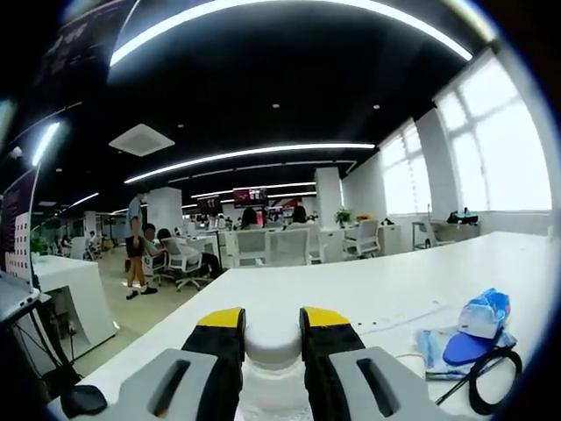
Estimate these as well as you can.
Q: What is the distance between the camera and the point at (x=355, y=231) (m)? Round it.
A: The depth is 2.80 m.
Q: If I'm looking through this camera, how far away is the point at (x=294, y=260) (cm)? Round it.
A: Around 181 cm.
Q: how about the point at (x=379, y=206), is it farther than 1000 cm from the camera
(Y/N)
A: N
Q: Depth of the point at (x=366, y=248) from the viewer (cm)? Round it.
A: Maybe 275 cm.
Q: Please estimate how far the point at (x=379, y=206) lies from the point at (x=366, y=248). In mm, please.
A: About 2299 mm, straight-line.
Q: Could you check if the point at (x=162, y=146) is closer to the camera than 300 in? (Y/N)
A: Y
